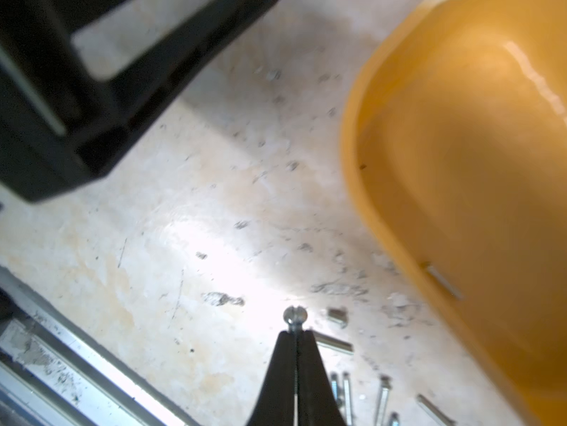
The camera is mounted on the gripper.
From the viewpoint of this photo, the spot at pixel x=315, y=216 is 0.164 meters away.
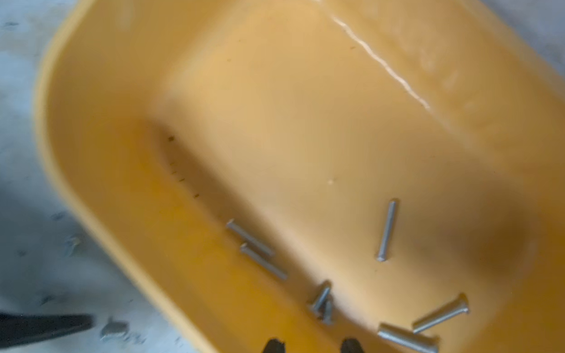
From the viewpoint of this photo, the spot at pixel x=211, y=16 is 0.174 meters away.
